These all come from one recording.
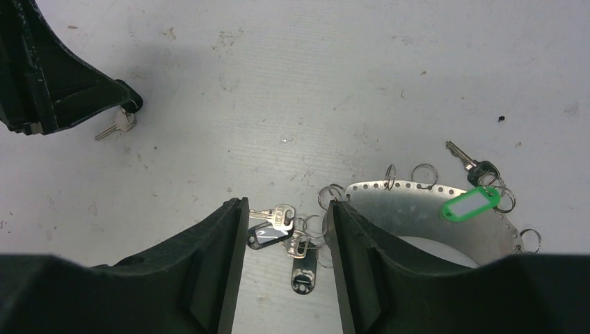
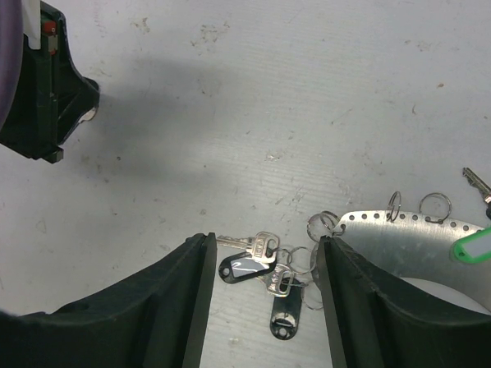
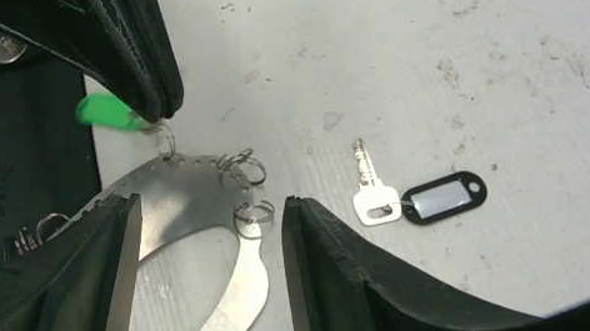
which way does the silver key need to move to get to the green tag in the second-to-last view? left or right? right
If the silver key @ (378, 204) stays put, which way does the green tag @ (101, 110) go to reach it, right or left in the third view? right
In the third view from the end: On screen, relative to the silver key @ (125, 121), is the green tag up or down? down
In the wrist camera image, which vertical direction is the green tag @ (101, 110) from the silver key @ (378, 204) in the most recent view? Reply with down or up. up
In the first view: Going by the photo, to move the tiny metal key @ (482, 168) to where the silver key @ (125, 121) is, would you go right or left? left
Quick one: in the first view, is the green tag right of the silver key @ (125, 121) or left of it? right
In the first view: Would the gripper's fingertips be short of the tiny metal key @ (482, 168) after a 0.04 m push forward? yes
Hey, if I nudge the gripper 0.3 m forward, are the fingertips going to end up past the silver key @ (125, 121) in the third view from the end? yes
